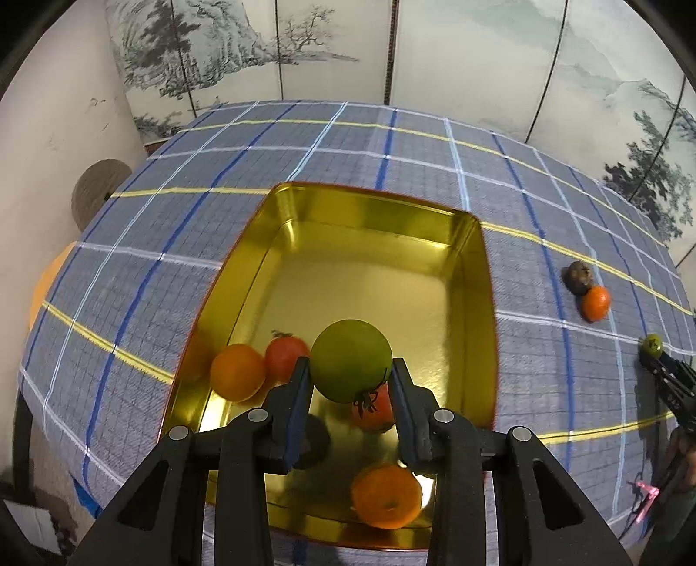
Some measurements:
Measured across, the green tomato located at (351, 354) comes to 3.4 centimeters.
Looking at the green tomato located at (351, 354) and the tray located at (320, 256), what sits nearer the lens is the green tomato.
As the crow flies, the green tomato located at (351, 354) to the tray located at (320, 256) is 14.2 centimeters.
